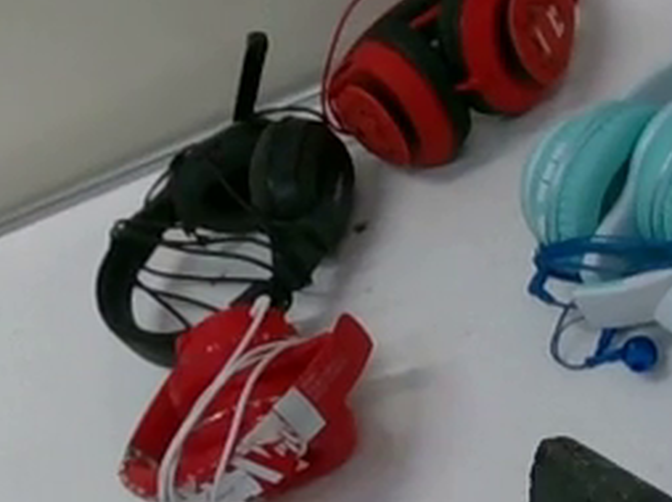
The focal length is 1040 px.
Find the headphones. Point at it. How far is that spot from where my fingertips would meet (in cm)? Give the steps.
Where the fingertips would meet: at (228, 459), depth ≈ 14.9 cm
Headphones: at (485, 40), depth ≈ 58.9 cm
Forward = object depth - fingertip depth = 58.9 - 14.9 = 44.0 cm
Right of the fingertips ≈ 12.8 cm
Down from the fingertips ≈ -18.1 cm
Straight-line distance = √(forward² + right² + down²) = √(44.0² + 12.8² + (-18.1)²) = 49.3 cm
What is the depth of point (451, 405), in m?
0.540
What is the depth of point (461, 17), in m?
0.591
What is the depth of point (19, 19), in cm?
81.2
